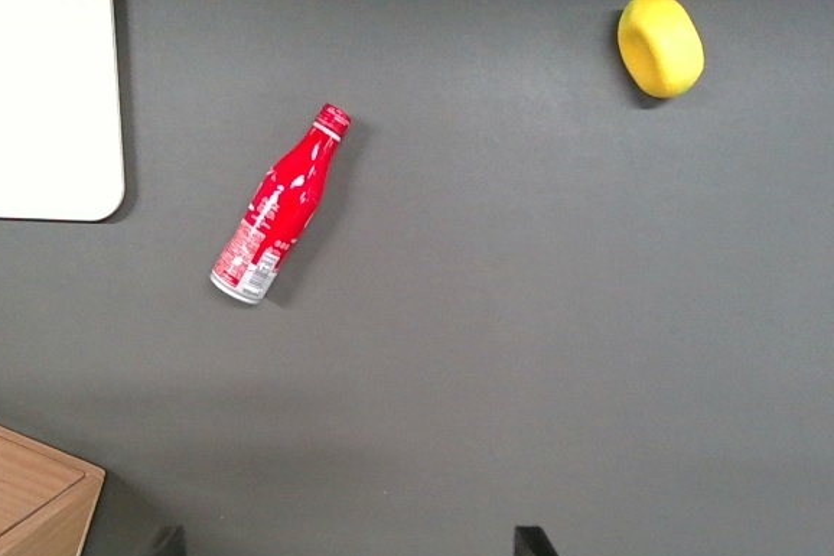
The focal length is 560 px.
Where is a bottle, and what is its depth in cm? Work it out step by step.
Location: (287, 200)
Edge pixels: (231, 294), (338, 109)
Size in pixels = √((338 - 231)² + (294 - 109)²) = 214 px
True size ≈ 18.4 cm
Depth = focal length · true size / size in pixels = 560 · 18.4 / 214 = 48.1 cm
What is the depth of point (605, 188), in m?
0.505
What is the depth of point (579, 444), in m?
0.557
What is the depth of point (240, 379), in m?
0.560
